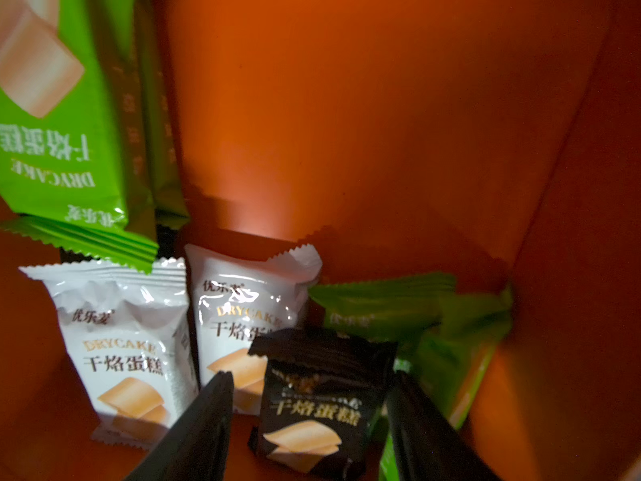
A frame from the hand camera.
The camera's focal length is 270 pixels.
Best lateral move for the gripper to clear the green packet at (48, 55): right.
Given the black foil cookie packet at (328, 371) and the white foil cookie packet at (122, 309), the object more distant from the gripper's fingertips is the white foil cookie packet.
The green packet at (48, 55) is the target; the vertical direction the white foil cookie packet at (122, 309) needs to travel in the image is up.
